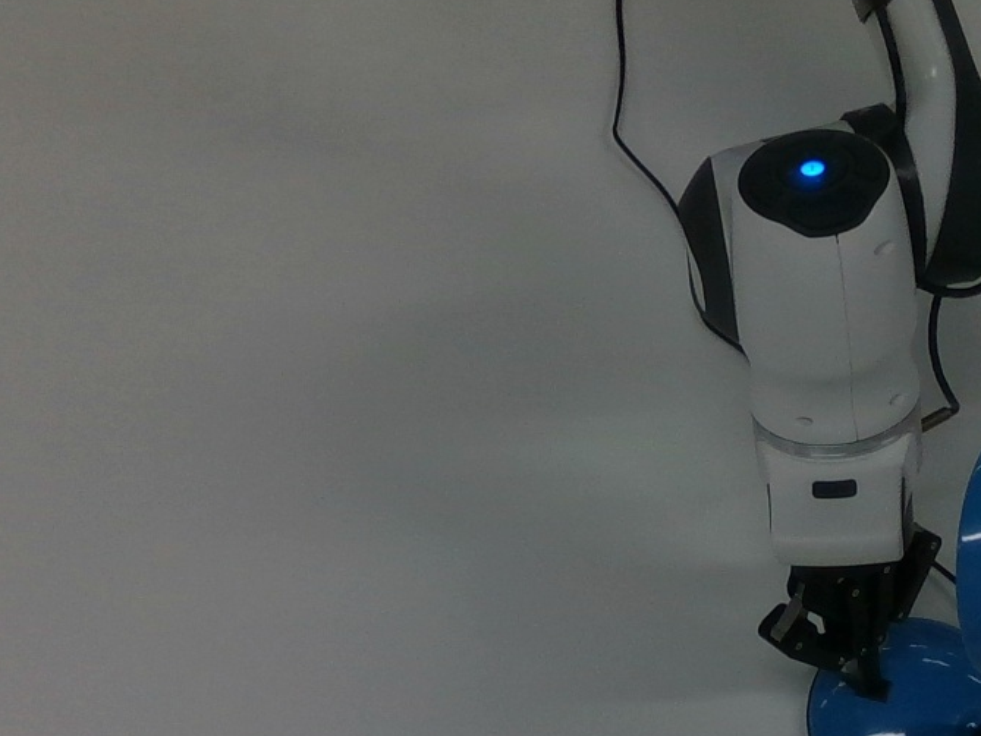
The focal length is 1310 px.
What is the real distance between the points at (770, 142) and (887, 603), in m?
0.294
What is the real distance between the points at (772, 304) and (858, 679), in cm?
30.2
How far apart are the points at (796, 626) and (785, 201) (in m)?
0.268
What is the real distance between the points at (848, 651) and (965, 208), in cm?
27.2
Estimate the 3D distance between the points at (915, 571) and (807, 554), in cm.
16.9
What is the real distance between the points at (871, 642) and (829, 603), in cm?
6.5
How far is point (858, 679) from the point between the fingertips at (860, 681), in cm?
1.6
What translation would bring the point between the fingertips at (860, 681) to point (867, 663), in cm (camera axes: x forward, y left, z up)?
-2.4, 0.0, 1.5
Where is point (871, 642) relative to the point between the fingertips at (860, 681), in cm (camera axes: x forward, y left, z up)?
-3.2, -0.1, 2.9
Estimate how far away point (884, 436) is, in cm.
65.0
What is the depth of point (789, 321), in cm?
60.6
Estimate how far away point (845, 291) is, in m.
0.592
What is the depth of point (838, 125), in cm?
68.9
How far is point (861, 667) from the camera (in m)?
0.797
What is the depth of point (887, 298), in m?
0.603
